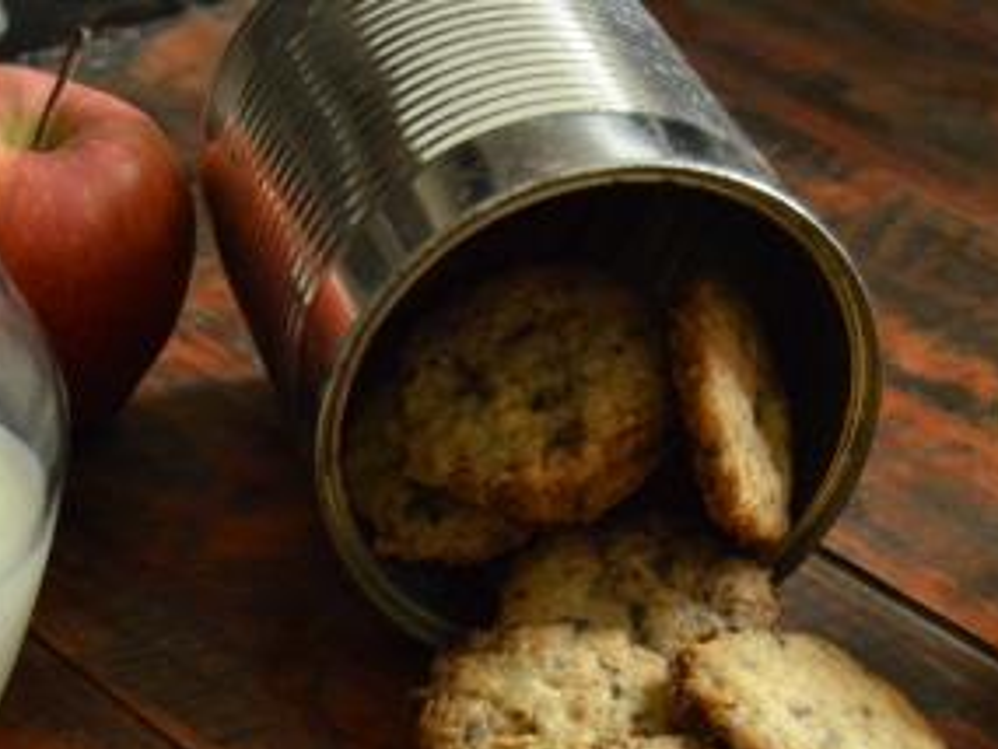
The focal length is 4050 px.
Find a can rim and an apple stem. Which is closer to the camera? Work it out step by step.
Can rim: at (551, 190), depth: about 69.2 cm
Apple stem: at (61, 82), depth: about 76.6 cm
Depths: 69.2 < 76.6
Closer: can rim
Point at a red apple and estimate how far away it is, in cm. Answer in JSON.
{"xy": [85, 225], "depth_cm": 75.7}
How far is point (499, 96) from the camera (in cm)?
70.8
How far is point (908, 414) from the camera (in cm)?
81.3
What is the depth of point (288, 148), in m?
0.74
